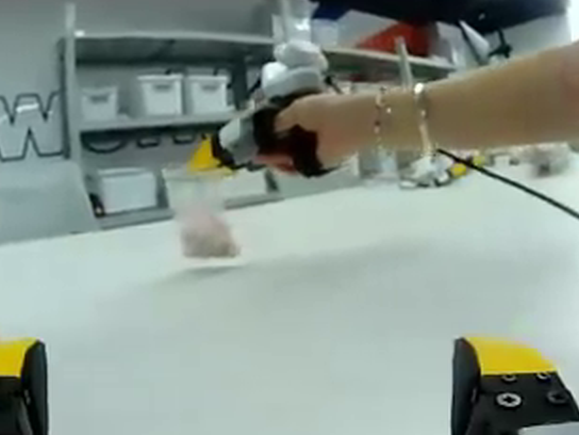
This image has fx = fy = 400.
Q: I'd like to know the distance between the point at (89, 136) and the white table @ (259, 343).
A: 2.69 metres
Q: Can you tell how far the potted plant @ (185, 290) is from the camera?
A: No potted plant visible
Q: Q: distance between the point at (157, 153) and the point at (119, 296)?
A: 2.63 metres
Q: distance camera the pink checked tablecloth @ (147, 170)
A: No pink checked tablecloth in view
